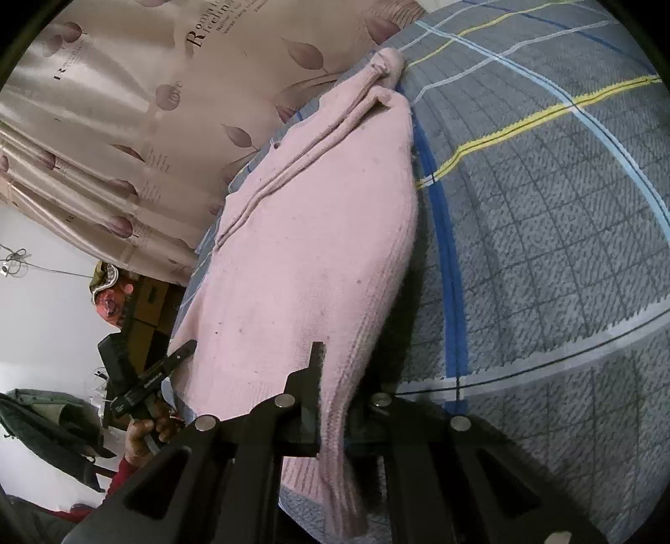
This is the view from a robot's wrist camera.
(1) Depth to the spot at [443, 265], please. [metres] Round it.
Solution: Somewhere near 0.11 metres.
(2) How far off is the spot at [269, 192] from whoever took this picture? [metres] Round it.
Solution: That's 0.34 metres.
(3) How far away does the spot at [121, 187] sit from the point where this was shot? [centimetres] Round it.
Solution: 61 centimetres.
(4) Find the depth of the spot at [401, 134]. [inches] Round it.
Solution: That's 6 inches.
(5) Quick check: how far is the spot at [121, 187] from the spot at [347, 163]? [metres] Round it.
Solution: Close to 0.87 metres.
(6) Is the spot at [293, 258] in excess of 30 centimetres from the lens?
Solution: no
